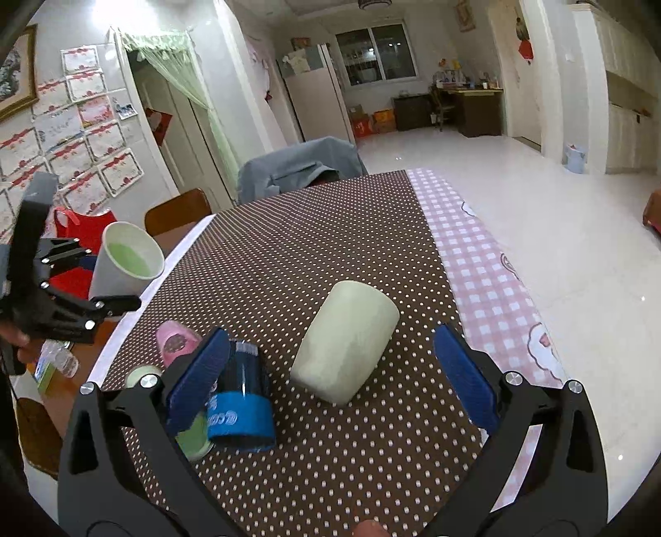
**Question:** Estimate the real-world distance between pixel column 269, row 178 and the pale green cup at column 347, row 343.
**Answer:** approx. 32.8 inches

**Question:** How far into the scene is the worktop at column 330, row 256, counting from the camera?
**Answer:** approx. 16.1 inches

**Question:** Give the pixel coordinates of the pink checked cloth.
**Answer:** column 483, row 264

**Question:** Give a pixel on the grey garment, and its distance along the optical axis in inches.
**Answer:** column 298, row 165, 34.8 inches

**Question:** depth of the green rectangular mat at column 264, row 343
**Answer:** not in this picture

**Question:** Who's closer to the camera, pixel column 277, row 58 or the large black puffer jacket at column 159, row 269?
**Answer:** no large black puffer jacket in this image

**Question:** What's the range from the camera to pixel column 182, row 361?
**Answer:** approx. 3.0 inches

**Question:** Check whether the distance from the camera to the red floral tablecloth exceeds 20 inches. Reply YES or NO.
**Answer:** red floral tablecloth not found

